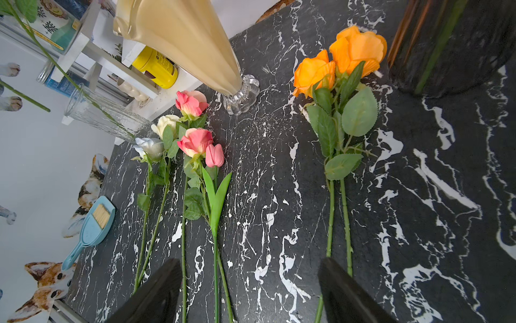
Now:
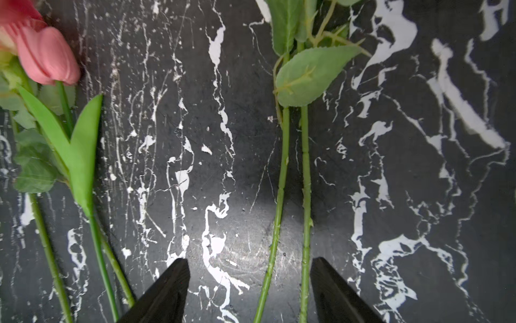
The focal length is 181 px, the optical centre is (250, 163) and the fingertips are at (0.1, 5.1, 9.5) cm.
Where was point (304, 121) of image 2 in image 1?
[342, 188]
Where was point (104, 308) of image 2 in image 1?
[208, 305]
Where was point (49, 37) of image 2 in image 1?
[217, 148]
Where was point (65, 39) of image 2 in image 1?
[222, 148]
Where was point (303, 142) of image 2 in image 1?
[342, 199]
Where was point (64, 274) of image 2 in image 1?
[188, 276]
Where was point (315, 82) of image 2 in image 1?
[345, 169]
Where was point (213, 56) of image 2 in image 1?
[292, 155]
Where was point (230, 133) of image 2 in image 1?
[299, 193]
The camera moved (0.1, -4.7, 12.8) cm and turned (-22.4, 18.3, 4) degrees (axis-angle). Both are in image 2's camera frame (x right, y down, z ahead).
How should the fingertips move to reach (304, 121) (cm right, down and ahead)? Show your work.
Same point in image 1: (342, 188)
Lens distortion: small
Without the rotation = (342, 188) rotated by (22.4, -18.3, -4) degrees = (277, 112)
Parallax in x = 277 - 304 = -27 px
Pixels from centre = 277 - 250 = 27 px
Depth = (focal length × move right - pixels from centre × move ahead) / parallax = (181 × 0.1 - 27 × 12.8) / (-27) = (18.1 - 345.6) / (-27) = -327.5 / (-27) = 12.1 cm
Right of the camera = (x - centre x) × depth / focal length = (304 - 250) × 12.1 / 181 = 3.6 cm
Down from the camera = (y - centre y) × depth / focal length = (121 - 163) × 12.1 / 181 = -2.8 cm
From the fingertips = (right, down, depth) - fingertips = (3.6, -2.8, 12.1) - (0.1, 5.1, 9.5) = (3.5, -7.9, 2.6) cm
Between the fingers? no
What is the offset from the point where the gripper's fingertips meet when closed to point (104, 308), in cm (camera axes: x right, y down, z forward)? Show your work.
Same point in image 1: (208, 305)
Lens distortion: small
Without the rotation = (208, 305) rotated by (22.4, -18.3, -4) degrees = (163, 227)
Parallax in y = 227 - 308 = -81 px
Pixels from centre = 227 - 163 = 64 px
Depth = (focal length × move down - pixels from centre × move ahead) / parallax = (181 × (-4.7) - 64 × 12.8) / (-81) = (-850.7 - 819.2) / (-81) = -1669.9 / (-81) = 20.6 cm
Right of the camera ≈ -16.7 cm
Down from the camera ≈ 15.4 cm
From the fingertips = (right, down, depth) - fingertips = (-16.7, 15.4, 20.6) - (0.1, 5.1, 9.5) = (-16.8, 10.3, 11.1) cm
Between the fingers? no
